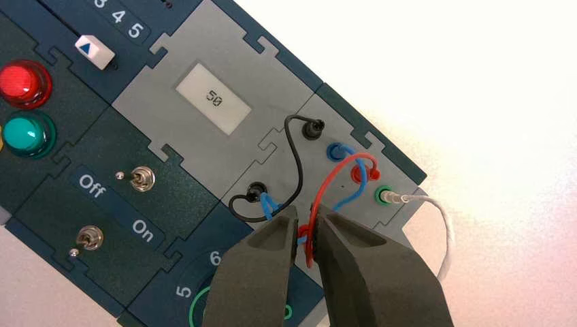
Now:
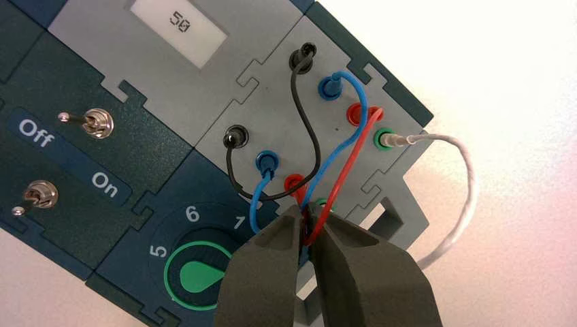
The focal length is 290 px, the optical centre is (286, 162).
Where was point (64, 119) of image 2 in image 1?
[120, 177]
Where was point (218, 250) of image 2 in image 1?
hidden
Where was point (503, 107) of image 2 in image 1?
[496, 163]
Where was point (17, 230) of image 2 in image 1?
[65, 269]
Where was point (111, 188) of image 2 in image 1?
[148, 234]
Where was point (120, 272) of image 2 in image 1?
[149, 311]
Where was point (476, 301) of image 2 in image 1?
out of view
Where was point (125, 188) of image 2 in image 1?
[160, 234]
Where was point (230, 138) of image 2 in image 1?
[251, 193]
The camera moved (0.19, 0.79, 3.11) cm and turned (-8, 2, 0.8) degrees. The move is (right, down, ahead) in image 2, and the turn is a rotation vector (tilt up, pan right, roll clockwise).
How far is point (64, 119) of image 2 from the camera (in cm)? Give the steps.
Match in image 1: (120, 177)
Lens distortion: small
Corrected for the turn = (120, 177) rotated by (8, -2, -0.8) degrees = (106, 139)
Disparity in x = 106 - 64 = 42 px
Pixels from centre = 106 - 286 = -180 px
Depth = (focal length × move right - pixels from centre × move ahead) / disparity = (290 × 0.19 - (-180) × 3.11) / 42 = (55.1 - (-559.8)) / 42 = 614.9 / 42 = 14.6 cm
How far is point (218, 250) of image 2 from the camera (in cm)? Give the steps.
Match in image 1: hidden, so can't triangulate
Depth ≈ 16.7 cm
